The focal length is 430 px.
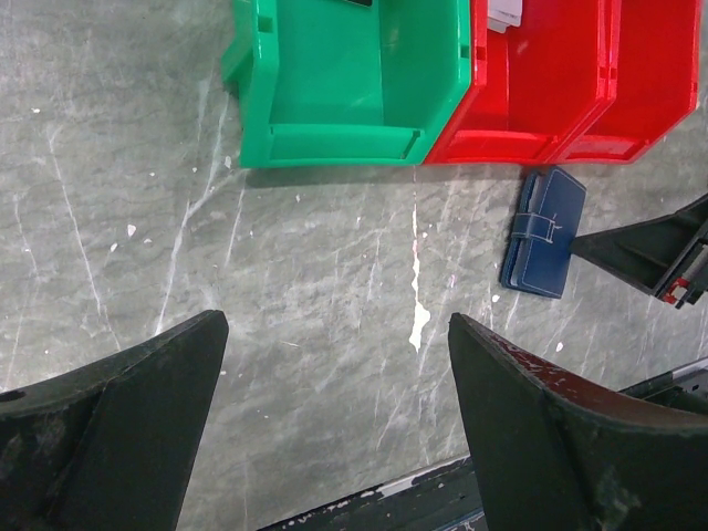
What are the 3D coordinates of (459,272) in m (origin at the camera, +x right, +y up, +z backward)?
(0.087, -0.003, -0.354)

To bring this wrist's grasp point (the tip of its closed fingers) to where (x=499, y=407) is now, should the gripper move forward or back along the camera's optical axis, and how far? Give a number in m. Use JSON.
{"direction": "back", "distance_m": 0.050}

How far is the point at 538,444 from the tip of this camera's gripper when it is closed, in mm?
79

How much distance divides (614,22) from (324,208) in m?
0.234

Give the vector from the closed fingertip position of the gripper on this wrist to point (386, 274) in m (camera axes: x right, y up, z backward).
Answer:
(0.024, 0.014, -0.172)

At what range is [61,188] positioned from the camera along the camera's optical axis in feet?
0.729

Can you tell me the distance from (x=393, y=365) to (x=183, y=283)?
16.7cm

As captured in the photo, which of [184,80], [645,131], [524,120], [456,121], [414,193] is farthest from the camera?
[645,131]

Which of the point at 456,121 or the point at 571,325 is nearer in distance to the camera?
the point at 456,121

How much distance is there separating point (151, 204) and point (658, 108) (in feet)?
1.348

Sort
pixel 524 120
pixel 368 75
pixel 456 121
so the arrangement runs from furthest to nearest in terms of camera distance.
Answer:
pixel 524 120 > pixel 368 75 > pixel 456 121

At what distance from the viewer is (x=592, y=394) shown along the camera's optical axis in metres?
0.079

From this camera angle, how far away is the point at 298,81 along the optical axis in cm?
27.3

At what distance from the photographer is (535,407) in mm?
80

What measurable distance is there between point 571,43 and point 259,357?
1.029 ft

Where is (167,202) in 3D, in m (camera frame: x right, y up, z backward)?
(-0.106, 0.037, -0.247)

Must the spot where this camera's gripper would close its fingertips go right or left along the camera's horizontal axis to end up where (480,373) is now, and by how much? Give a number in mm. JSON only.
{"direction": "right", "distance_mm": 33}

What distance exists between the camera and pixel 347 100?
29.1 cm

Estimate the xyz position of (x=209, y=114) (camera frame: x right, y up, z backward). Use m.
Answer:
(-0.084, 0.090, -0.252)

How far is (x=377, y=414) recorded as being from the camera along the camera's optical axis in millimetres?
333

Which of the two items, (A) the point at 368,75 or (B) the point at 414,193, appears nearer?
(A) the point at 368,75

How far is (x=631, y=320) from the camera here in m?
0.480

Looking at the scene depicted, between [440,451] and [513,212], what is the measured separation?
0.704 feet

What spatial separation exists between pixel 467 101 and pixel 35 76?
228 mm

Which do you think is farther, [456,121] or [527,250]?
[527,250]

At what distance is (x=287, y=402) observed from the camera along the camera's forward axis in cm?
29.6

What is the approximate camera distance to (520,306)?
1.287 ft
